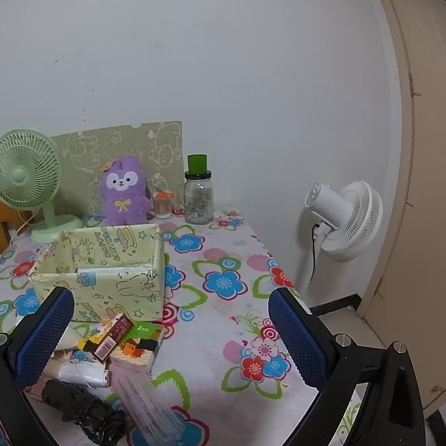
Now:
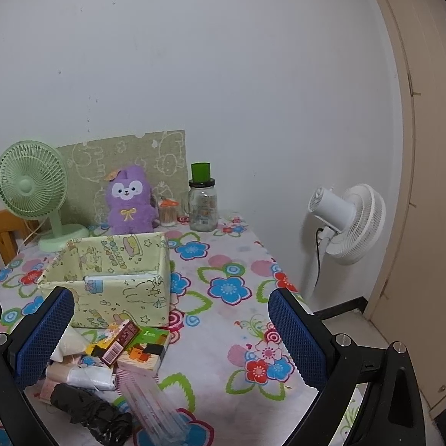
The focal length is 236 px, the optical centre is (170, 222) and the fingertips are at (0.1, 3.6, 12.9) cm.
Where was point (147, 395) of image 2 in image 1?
[140, 392]
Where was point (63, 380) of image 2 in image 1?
[55, 376]
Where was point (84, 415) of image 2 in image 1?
[76, 413]
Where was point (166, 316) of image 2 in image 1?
[160, 311]
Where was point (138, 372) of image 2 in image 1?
[131, 368]
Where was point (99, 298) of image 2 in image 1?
[92, 291]
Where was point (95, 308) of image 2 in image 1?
[88, 302]
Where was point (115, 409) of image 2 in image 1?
[107, 407]
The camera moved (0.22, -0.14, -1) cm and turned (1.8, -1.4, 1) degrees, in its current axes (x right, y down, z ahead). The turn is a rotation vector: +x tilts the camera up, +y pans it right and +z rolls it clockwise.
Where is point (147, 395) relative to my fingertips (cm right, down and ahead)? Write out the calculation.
Match in image 1: (140, 392)
Lens distortion: too large to triangulate
Estimated depth ≈ 21.4 cm
Right of the camera ≈ -2.6 cm
Down from the camera ≈ 19.7 cm
From the fingertips = (right, down, depth) - fingertips = (-2.6, 19.7, 21.4) - (0.1, 3.6, 12.9) = (-2.7, 16.1, 8.5) cm
Between the fingers? no
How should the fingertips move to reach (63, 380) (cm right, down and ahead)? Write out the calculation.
Match in image 1: (55, 376)
Lens distortion: too large to triangulate
Estimated depth ≈ 22.7 cm
Right of the camera ≈ -13.7 cm
Down from the camera ≈ 20.2 cm
From the fingertips = (right, down, depth) - fingertips = (-13.7, 20.2, 22.7) - (0.1, 3.6, 12.9) = (-13.8, 16.6, 9.8) cm
Between the fingers? no
